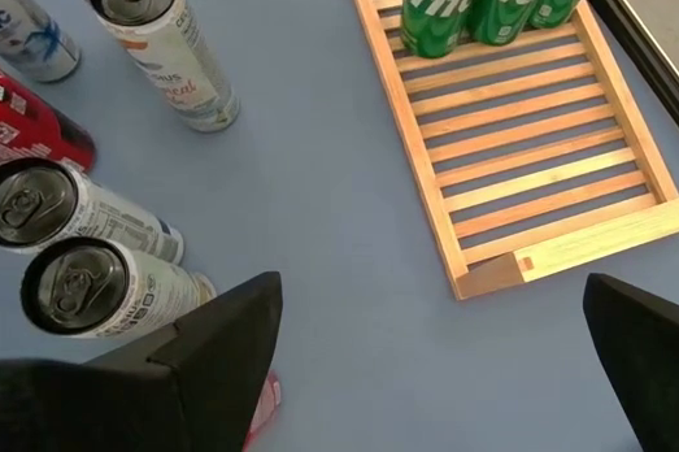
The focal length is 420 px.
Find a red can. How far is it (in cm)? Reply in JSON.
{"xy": [25, 129], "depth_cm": 31.5}
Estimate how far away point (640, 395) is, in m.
0.085
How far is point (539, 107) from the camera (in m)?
0.460
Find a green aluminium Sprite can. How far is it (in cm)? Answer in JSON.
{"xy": [423, 18], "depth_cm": 41.1}
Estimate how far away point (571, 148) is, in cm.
45.0
